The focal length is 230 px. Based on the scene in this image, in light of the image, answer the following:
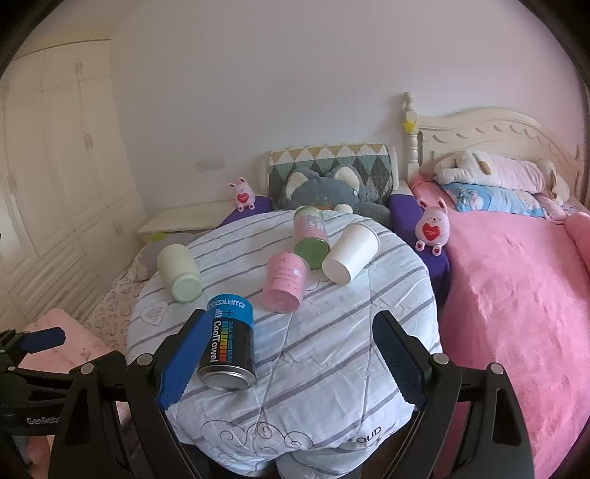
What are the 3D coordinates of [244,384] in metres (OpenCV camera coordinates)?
(-0.051, 0.144, 0.215)

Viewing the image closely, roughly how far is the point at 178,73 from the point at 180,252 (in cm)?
159.6

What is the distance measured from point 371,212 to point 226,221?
649 millimetres

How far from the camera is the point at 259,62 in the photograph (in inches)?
39.33

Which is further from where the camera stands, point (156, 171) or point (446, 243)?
point (156, 171)

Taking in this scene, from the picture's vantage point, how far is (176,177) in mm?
1613

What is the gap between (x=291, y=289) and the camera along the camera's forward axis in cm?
29.7

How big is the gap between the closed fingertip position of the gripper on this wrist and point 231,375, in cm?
13.0

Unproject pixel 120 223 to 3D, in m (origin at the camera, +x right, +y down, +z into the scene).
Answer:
(-1.545, -0.264, 1.625)

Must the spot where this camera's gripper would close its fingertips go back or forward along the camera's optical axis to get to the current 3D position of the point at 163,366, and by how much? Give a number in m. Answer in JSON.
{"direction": "back", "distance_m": 0.064}

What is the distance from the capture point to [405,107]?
0.934 m

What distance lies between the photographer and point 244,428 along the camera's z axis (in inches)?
7.29

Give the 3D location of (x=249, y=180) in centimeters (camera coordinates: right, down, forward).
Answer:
(-27.8, -48.7, 147.4)

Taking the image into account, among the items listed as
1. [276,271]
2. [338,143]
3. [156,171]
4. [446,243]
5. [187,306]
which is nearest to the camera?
[276,271]

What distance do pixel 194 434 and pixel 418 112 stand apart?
149.2 centimetres

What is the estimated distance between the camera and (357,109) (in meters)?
1.046

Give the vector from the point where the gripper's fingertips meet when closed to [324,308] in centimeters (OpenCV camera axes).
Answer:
(4.7, 4.3, 18.6)

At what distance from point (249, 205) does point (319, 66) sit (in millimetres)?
891

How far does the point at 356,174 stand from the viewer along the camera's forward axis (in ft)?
3.342

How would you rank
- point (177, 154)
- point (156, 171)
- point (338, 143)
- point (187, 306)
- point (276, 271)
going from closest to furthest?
point (276, 271)
point (187, 306)
point (338, 143)
point (177, 154)
point (156, 171)

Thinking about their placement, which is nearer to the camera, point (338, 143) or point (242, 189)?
point (242, 189)

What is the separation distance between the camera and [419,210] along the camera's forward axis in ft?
2.676

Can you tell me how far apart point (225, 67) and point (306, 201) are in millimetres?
1065

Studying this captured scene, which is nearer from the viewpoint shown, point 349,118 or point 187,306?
point 187,306

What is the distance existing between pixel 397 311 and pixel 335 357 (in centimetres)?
11.0

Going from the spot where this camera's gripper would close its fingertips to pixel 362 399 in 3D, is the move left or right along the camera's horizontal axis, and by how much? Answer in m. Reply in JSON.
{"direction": "right", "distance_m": 0.074}

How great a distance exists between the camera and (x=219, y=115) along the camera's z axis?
1259mm
